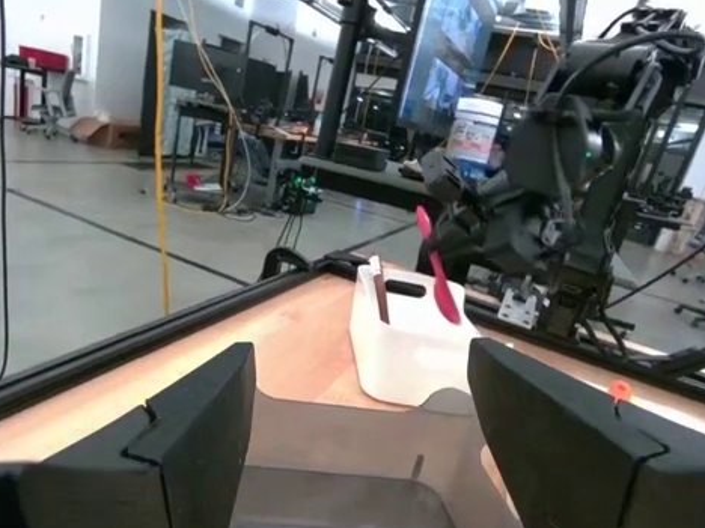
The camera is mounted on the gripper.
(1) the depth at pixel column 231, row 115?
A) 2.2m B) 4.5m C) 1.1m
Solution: B) 4.5m
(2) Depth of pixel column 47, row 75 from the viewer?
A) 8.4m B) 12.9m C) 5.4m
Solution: C) 5.4m
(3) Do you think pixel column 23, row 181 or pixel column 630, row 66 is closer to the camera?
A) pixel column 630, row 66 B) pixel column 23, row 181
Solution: A) pixel column 630, row 66
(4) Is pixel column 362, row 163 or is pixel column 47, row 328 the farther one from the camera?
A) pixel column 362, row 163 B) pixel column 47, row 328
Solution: B) pixel column 47, row 328
